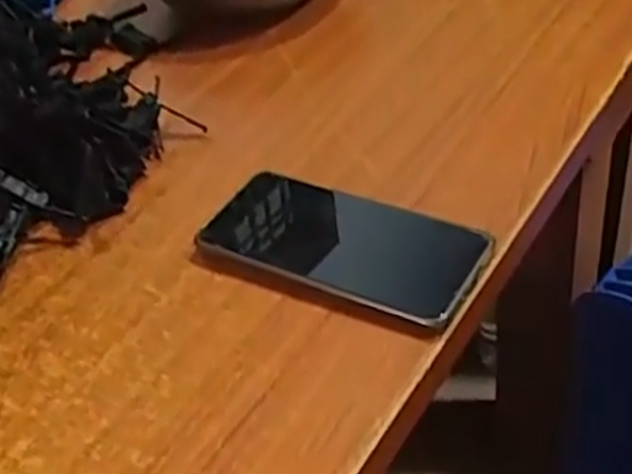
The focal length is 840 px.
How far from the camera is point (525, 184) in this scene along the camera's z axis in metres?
0.519

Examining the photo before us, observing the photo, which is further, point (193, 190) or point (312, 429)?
point (193, 190)

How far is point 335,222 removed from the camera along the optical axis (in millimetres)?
506

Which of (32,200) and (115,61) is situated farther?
(115,61)

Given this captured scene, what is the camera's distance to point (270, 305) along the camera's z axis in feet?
1.548

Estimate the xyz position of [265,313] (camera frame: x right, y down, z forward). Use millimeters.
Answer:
(-28, 43, 468)

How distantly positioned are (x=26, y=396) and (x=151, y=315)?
0.253ft

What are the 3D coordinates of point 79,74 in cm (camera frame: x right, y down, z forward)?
(-18.6, -12.8, 66.9)

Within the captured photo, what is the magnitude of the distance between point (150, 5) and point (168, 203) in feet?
0.854

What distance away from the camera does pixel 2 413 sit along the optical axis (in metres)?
0.436

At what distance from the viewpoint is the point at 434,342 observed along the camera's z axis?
0.428 metres

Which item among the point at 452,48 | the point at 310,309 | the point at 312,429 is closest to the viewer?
the point at 312,429

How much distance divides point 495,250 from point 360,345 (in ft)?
0.307

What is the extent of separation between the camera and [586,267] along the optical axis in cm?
81.4

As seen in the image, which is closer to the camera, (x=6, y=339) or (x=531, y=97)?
(x=6, y=339)

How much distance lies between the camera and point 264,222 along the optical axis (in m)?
0.521

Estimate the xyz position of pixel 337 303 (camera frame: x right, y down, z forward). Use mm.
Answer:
(11, 36, 455)

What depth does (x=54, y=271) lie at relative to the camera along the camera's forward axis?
51.3 centimetres

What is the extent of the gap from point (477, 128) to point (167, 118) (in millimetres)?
221

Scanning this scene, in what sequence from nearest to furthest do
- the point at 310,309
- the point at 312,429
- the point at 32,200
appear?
the point at 312,429, the point at 310,309, the point at 32,200

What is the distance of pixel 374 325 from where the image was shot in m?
0.445

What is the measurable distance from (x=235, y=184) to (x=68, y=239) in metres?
0.111

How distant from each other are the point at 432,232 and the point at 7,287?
255mm
